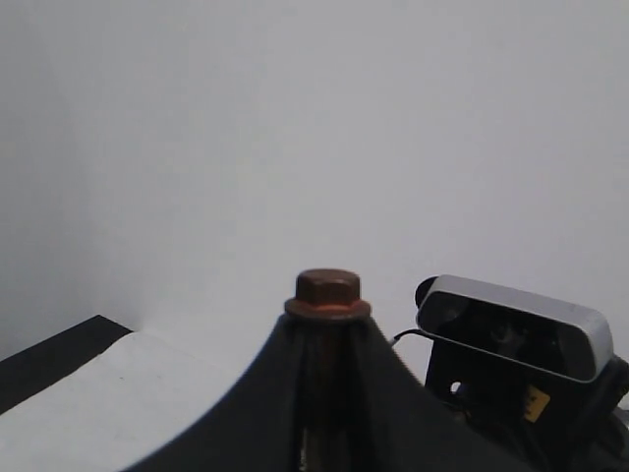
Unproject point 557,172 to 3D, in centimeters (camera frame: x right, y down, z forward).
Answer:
(26.4, -4.6, 53.3)

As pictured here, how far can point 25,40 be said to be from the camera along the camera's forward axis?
668mm

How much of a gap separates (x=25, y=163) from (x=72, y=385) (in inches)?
13.04

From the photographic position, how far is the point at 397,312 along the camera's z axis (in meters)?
0.620

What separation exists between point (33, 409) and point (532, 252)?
0.590 meters

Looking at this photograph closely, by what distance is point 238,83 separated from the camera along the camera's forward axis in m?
0.605

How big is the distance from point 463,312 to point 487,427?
0.046m

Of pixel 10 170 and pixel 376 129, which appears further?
pixel 10 170

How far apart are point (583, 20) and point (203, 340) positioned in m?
0.613

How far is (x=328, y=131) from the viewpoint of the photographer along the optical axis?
0.588 metres

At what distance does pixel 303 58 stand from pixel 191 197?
23.8 centimetres

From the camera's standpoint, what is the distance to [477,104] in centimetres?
53.8

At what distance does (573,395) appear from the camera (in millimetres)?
216

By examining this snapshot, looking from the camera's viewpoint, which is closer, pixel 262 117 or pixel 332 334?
pixel 332 334

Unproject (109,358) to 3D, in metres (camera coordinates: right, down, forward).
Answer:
(-0.282, 0.197, 0.671)

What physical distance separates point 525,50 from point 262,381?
0.526 metres

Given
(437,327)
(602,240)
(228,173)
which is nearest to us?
(437,327)

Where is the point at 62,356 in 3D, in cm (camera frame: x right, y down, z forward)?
(-33.0, 18.5, 63.9)

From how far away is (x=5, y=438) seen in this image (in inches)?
20.03

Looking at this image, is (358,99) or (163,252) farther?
(163,252)

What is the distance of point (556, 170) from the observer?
53.2cm

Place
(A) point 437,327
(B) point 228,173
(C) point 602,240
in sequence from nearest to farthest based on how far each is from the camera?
(A) point 437,327, (C) point 602,240, (B) point 228,173

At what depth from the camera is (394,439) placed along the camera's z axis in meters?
0.067
